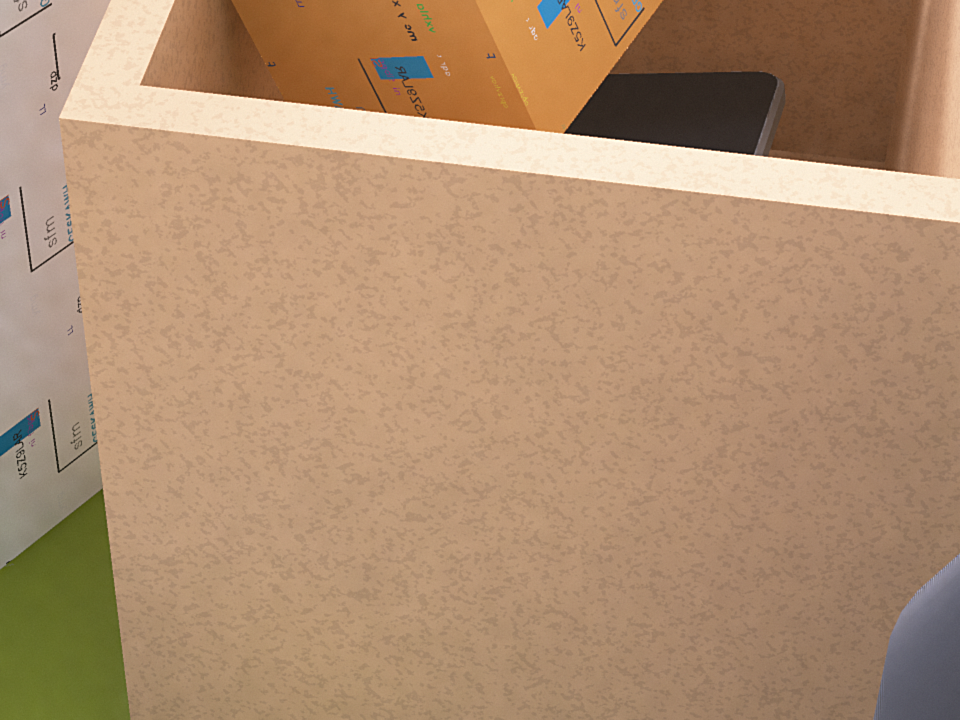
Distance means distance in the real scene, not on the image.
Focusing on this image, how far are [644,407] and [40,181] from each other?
0.191 m

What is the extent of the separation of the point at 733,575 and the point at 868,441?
5.5 cm

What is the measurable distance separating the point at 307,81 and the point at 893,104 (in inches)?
11.74

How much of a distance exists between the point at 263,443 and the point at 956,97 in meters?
0.175

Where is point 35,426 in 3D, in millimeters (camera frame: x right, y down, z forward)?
(-124, 19, 717)

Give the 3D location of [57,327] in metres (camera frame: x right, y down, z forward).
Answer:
(-0.115, -0.009, 0.704)

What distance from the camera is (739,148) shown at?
787 mm

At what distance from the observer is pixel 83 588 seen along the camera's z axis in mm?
731

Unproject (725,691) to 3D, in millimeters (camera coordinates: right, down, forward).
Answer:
(60, 81, 628)

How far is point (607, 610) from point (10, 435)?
19.0cm

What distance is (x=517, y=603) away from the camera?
617 mm

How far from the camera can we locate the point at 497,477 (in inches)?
23.15

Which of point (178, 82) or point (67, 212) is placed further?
point (67, 212)

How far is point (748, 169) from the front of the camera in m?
0.527

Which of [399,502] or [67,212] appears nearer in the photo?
[399,502]

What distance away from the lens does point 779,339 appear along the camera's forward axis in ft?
1.789

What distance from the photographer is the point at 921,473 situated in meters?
0.566

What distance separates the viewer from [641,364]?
0.557 meters

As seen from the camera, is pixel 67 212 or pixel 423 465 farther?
pixel 67 212

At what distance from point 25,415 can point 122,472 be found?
0.112 meters

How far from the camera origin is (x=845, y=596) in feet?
1.960
